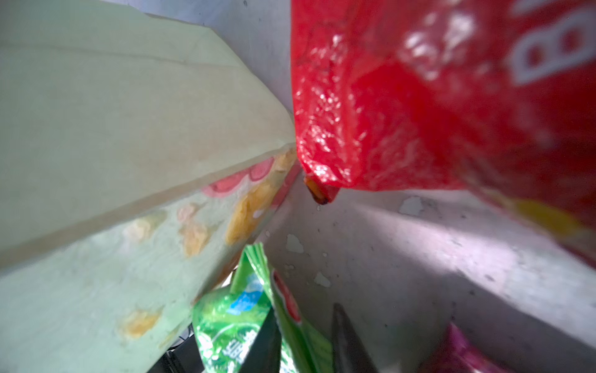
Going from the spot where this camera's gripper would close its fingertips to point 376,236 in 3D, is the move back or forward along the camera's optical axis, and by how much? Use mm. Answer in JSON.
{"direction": "forward", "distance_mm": 28}

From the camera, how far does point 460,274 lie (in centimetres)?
10.2

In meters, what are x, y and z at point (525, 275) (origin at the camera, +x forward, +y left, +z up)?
(0.087, -0.093, -0.032)

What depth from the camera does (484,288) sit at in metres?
0.097

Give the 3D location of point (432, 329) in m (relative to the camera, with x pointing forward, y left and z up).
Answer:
(0.120, -0.076, -0.073)

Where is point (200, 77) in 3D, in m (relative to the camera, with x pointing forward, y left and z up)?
(0.105, 0.050, 0.054)

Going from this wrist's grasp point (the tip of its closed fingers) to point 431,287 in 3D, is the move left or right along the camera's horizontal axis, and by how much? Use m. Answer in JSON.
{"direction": "right", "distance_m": 0.070}

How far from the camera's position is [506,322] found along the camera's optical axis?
0.096 m

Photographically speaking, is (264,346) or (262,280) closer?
(264,346)

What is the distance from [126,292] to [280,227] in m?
0.113

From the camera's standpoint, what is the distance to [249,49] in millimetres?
138

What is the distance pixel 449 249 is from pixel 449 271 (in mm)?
12

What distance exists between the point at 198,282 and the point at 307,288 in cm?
9.8

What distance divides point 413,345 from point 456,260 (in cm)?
6.6

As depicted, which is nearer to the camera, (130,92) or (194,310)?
(130,92)

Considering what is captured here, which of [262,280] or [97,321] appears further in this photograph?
[262,280]

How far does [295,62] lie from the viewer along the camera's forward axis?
0.205ft

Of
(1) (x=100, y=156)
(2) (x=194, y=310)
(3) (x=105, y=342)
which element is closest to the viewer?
(1) (x=100, y=156)

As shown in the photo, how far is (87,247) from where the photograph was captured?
0.052m

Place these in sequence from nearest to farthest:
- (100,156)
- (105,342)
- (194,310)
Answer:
(100,156)
(105,342)
(194,310)

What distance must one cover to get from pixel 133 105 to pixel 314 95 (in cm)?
6.3

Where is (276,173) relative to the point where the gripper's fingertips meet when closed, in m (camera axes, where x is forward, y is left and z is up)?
(0.021, 0.014, 0.061)

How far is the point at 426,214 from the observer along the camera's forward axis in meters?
0.103

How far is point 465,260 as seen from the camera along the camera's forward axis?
99mm

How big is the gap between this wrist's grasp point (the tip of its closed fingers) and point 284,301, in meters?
0.009

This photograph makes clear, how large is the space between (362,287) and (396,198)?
2.57 inches

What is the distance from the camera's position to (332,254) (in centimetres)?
14.9
